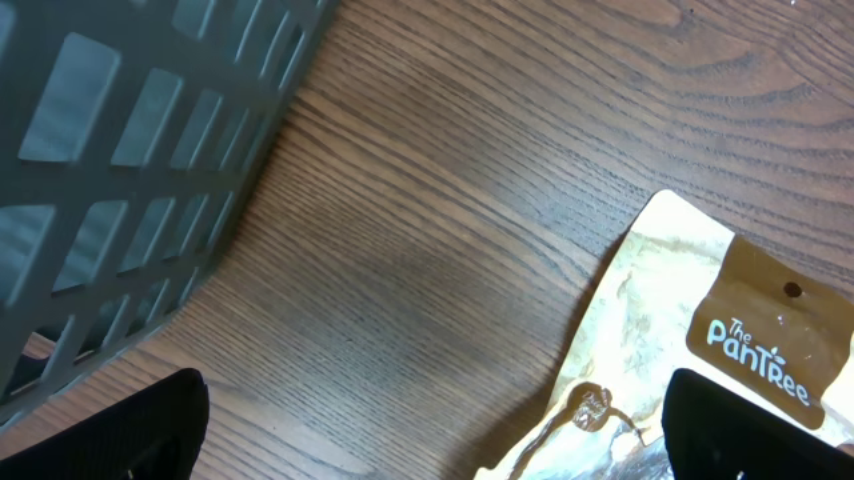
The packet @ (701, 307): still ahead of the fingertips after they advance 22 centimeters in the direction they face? no
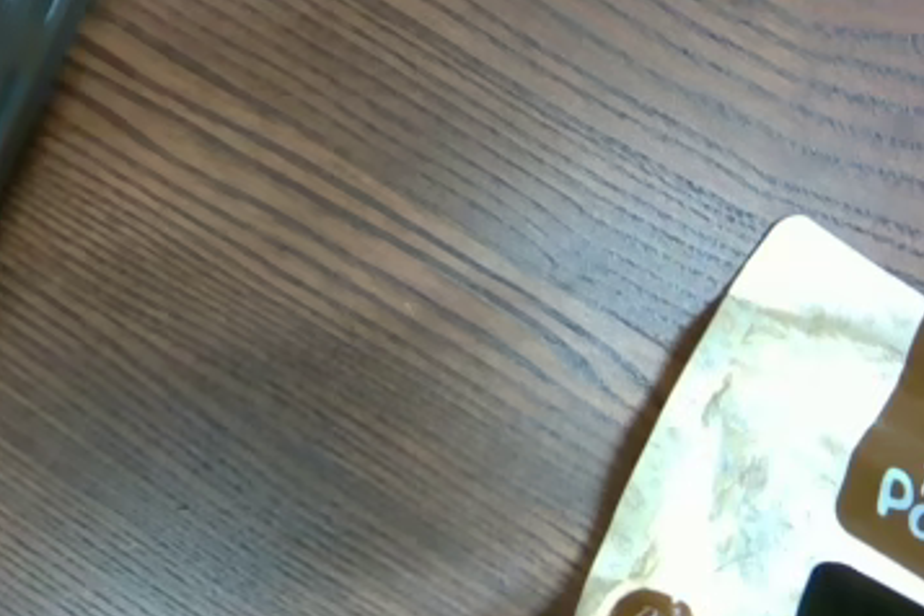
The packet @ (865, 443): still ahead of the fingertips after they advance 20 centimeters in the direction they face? no
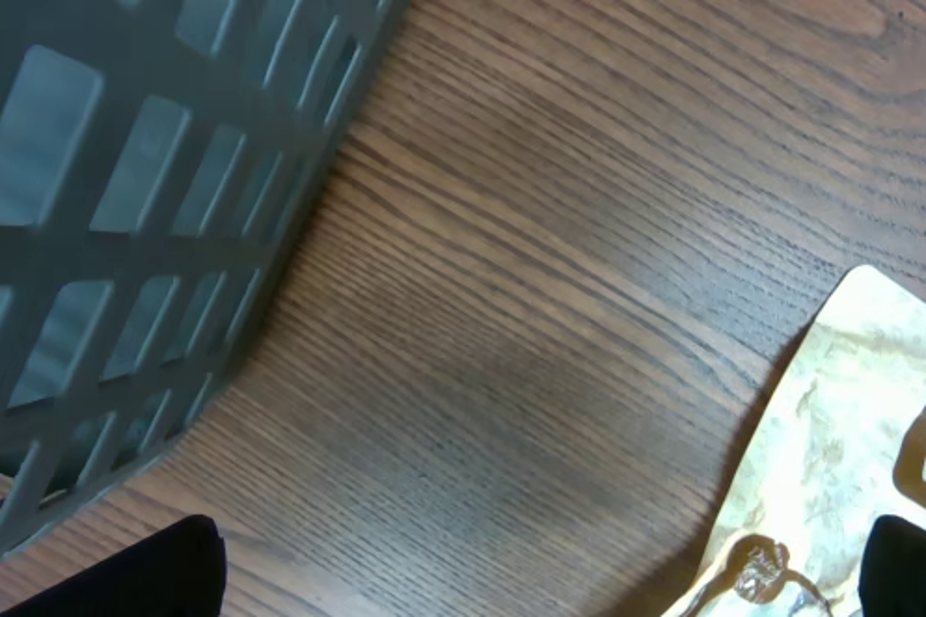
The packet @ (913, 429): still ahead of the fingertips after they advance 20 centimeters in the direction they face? no
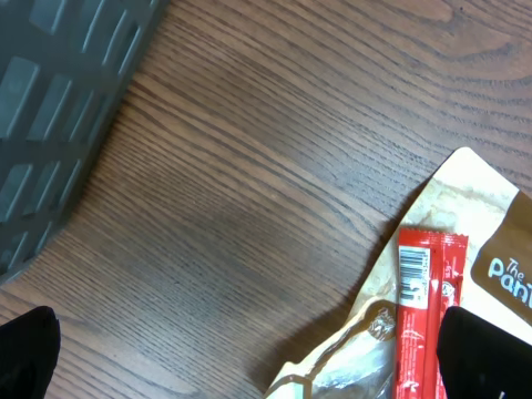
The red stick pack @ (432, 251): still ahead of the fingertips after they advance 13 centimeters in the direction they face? no
